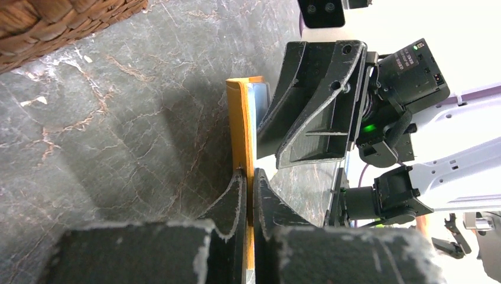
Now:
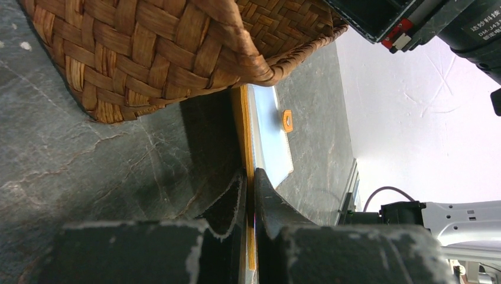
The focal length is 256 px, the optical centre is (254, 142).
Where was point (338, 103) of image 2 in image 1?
hidden
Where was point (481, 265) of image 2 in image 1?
[477, 212]
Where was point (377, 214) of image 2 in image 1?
[371, 188]
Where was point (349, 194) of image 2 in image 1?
[340, 170]
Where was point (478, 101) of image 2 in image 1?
[463, 51]
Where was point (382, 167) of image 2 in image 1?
hidden
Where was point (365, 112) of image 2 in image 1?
hidden
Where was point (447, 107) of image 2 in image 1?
hidden
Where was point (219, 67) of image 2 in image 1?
moved
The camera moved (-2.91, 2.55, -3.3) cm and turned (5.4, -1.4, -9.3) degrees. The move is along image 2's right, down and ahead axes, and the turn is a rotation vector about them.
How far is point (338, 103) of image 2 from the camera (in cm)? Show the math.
Match in image 1: hidden, so can't triangulate
Depth ≈ 62.5 cm
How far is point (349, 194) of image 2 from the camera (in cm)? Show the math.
Match in image 1: (340, 170)
Lens distortion: small
Without the rotation = (340, 170) rotated by (-5.4, 1.4, 9.3) degrees = (341, 209)
Shift in y = 209 − 194 = 15 px
Pixels from centre = 209 − 142 = 67 px
Depth = (focal length × move down − pixels from centre × move ahead) / shift = (256 × 2.55 − 67 × (-3.3)) / 15 = (652.8 − (-221.1)) / 15 = 873.9 / 15 = 58.3 cm
